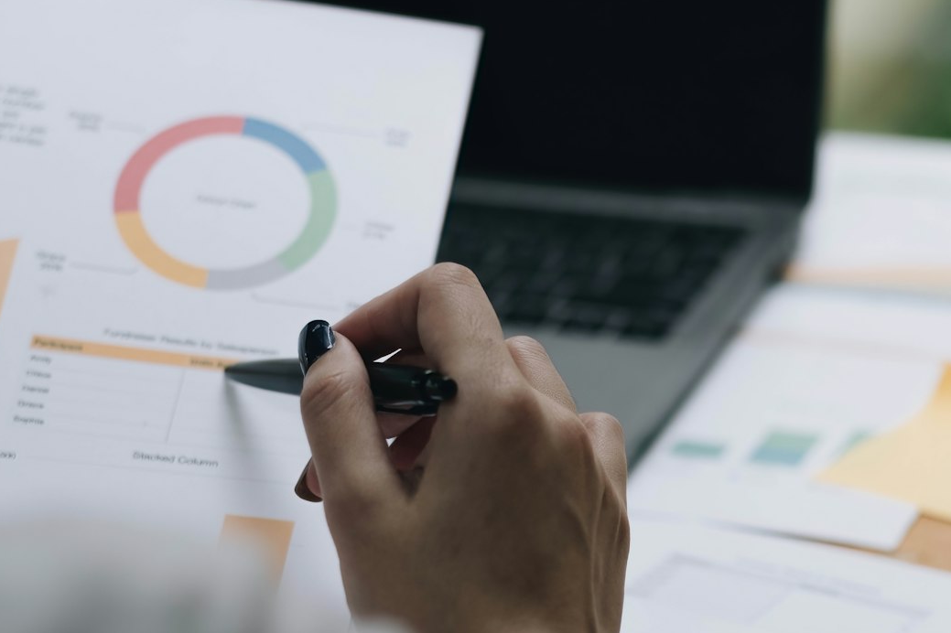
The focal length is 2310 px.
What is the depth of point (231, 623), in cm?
43.6
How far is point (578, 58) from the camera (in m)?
0.958
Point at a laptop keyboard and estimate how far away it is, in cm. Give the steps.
Pixel: (585, 266)
Edges: (438, 252), (709, 277)
Span in pixels = sqrt((709 - 438)^2 + (277 - 252)^2) = 272 px
Physical span: about 10.7 cm
Depth = focal length * physical span / span in pixels = 2310 * 10.7 / 272 = 90.9 cm
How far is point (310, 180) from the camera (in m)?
0.689
